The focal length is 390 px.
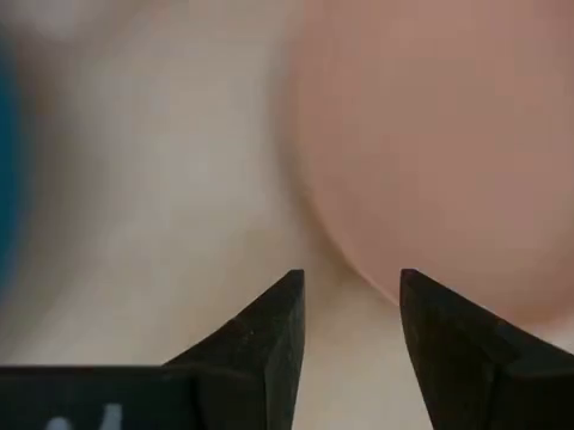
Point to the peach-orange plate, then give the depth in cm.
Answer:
(478,155), 17.0 cm

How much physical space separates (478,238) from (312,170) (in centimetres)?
8.2

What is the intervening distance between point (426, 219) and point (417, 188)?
1.4cm

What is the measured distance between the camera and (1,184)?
0.13 metres

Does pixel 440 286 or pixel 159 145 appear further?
pixel 159 145

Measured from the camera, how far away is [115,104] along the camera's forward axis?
0.14 meters

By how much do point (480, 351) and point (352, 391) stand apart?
0.339 ft

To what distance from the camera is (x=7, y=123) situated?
13.4cm

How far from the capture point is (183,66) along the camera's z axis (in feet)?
0.49

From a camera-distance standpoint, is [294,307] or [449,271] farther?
[449,271]

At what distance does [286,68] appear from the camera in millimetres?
156

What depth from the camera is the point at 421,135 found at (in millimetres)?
165

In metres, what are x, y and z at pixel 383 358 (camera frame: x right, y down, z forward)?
(0.040, 0.060, 0.156)

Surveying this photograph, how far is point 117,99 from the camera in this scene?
0.14 meters

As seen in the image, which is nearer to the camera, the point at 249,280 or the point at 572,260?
the point at 249,280

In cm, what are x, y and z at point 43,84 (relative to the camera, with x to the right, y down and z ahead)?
(-8.3, -4.5, 14.0)

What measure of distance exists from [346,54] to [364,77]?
0.039 feet

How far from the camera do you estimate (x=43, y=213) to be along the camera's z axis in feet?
0.45
